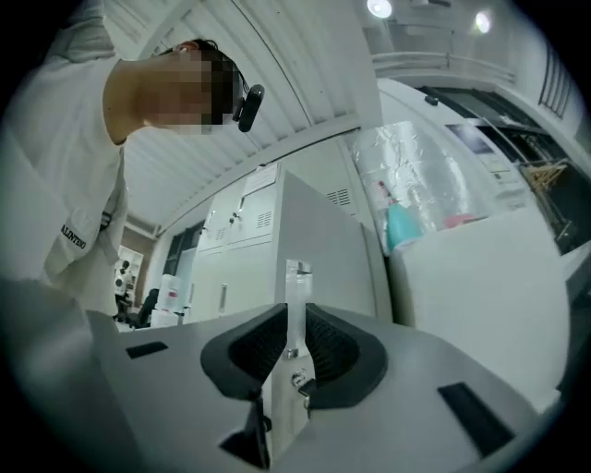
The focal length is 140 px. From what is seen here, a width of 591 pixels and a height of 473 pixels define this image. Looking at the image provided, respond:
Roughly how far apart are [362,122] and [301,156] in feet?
3.53

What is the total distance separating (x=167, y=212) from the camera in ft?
8.63

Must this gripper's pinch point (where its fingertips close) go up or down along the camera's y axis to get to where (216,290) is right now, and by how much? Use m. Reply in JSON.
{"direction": "down", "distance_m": 0.176}

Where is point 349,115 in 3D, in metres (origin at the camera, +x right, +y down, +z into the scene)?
(0.569, -1.310, 1.190)

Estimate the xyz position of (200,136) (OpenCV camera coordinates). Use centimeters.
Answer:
(-121.0, -125.1, 133.6)

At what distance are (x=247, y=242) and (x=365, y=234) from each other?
422 mm

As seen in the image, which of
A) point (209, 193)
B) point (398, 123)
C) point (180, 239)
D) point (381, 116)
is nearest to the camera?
point (398, 123)

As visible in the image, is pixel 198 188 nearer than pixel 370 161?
No

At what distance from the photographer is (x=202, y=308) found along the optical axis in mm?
517

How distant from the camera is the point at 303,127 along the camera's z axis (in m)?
1.40

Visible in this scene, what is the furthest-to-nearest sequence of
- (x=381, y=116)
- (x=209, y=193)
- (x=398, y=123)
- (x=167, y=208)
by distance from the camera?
1. (x=167, y=208)
2. (x=209, y=193)
3. (x=381, y=116)
4. (x=398, y=123)

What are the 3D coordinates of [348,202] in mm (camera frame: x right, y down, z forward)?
(157, -100, 407)

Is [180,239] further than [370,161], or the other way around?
[180,239]

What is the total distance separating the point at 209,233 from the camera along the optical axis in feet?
2.40

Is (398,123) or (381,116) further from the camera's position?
(381,116)

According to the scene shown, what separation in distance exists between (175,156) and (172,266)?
2394 mm

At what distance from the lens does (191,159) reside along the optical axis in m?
1.60

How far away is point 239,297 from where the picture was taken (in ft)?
1.47

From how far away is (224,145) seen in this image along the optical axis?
4.957 feet

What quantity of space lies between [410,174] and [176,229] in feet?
13.88

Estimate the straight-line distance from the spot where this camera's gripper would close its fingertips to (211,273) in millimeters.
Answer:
616

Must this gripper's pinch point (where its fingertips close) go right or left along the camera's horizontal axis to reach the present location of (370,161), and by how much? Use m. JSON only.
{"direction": "right", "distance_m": 0.298}

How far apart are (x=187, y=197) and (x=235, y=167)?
4.374ft

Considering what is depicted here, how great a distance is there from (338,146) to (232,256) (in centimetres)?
65.4

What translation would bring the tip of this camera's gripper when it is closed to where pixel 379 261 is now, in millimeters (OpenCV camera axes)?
(203, 9, 194)

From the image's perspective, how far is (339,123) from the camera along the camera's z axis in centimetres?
121.4

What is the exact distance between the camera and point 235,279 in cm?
49.1
